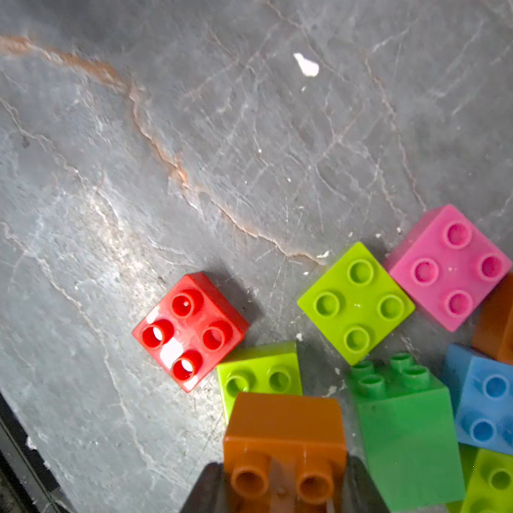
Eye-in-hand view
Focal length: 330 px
What's the z-distance of the green brick at <356, 304> from the camera?
[a] 8.7 inches
[b] 4.7 inches
[c] 16.0 inches
[d] 2.6 inches
b
Planning a pinch grasp on the green brick at <356, 304>: how wide is it?
[a] 1.7 inches
[b] 1.2 inches
b
